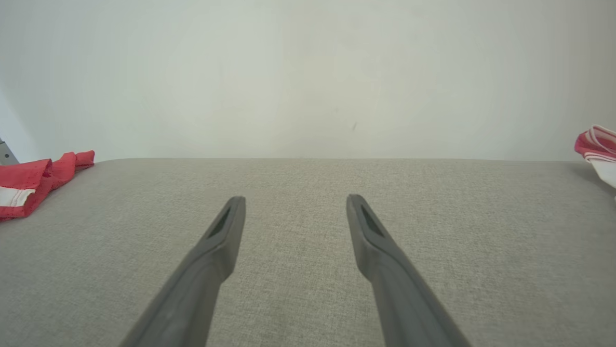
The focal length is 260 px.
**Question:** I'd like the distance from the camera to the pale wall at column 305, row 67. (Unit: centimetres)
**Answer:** About 49.7cm.

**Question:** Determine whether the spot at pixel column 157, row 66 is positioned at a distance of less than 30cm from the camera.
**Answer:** No.

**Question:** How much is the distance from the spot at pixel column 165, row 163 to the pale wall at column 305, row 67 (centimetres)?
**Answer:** About 30.6cm.

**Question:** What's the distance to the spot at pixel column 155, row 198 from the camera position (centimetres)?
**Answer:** About 30.4cm.

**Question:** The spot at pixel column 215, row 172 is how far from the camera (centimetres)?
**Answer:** About 35.9cm.

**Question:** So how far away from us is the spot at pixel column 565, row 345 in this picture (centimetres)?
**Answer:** About 11.5cm.

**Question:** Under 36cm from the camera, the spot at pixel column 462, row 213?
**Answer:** Yes.

